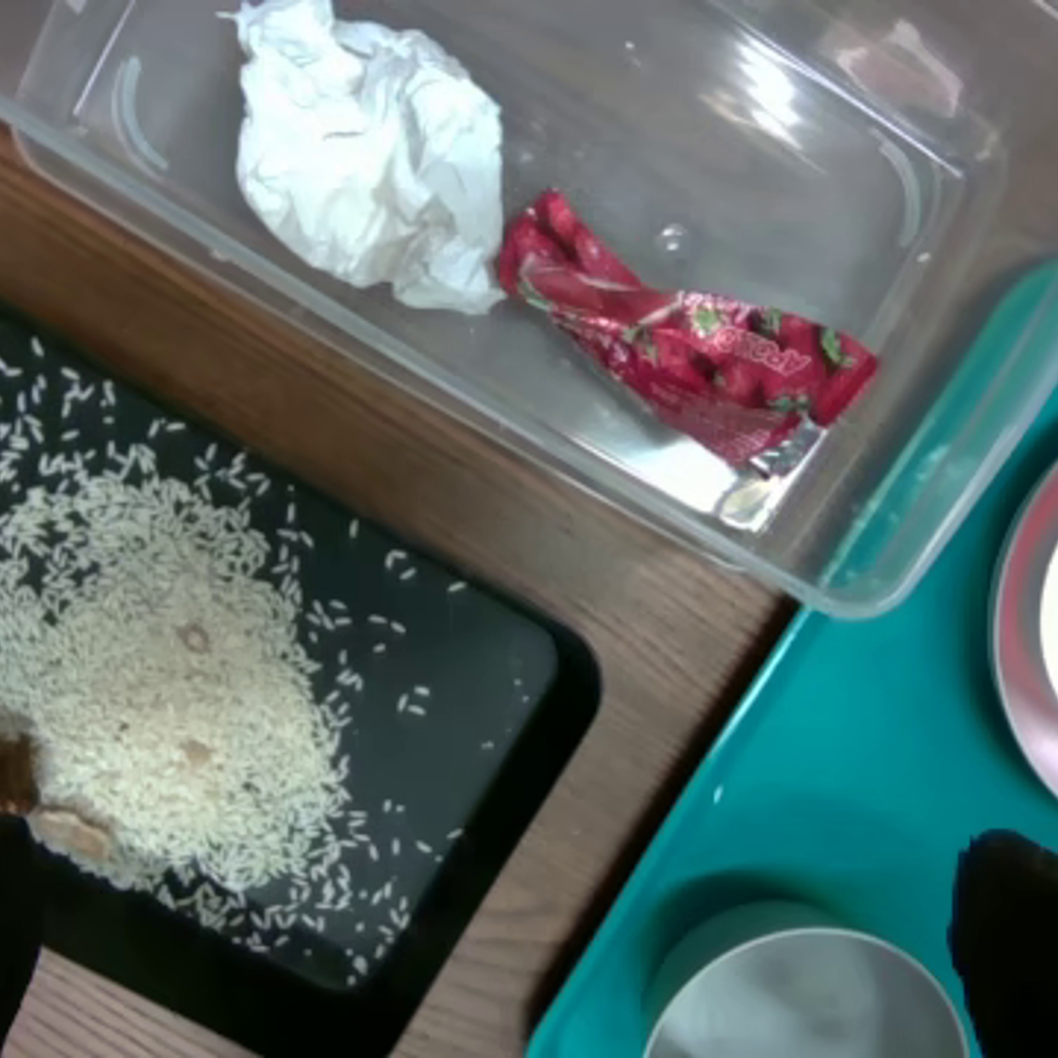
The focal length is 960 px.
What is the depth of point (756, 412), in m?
0.296
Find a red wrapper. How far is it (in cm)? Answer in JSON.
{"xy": [739, 368], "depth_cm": 30.6}
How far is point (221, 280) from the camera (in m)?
0.344
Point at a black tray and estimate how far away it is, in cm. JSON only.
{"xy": [471, 765], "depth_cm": 36.5}
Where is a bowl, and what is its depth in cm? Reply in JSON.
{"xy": [777, 985], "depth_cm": 37.5}
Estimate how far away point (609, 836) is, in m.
0.374
